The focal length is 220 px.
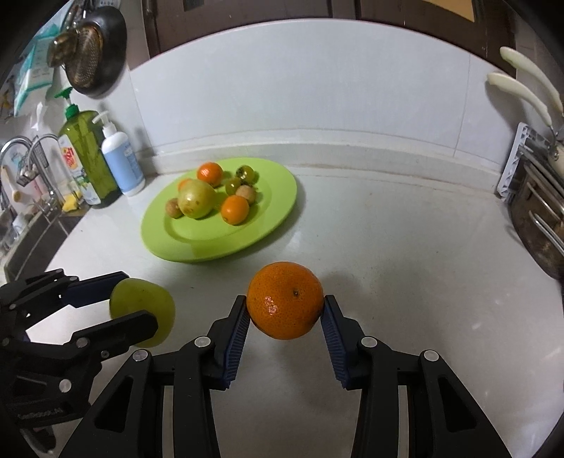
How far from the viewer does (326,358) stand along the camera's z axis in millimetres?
150

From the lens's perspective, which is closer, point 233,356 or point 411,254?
point 233,356

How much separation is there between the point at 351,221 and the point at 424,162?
191mm

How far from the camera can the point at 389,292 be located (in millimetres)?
182

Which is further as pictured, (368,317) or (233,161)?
(233,161)

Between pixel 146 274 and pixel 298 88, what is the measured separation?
1.078 ft

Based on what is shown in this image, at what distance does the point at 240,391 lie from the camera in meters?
0.135

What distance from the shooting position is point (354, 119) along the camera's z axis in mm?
286

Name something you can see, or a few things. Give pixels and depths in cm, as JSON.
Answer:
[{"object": "softer-skinned orange", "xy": [284, 299], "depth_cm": 9.9}]

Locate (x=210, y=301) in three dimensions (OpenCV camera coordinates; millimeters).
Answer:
(-71, 56, 193)

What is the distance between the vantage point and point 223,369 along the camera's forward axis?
0.068m

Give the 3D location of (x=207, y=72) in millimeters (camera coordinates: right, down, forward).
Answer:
(-124, -272, 254)

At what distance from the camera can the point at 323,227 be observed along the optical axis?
9.71 inches

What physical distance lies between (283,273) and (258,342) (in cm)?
8.9

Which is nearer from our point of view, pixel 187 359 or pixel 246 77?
pixel 187 359

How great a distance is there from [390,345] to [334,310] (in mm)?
93

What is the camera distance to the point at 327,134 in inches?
12.25

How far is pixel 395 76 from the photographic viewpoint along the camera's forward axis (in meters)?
0.216
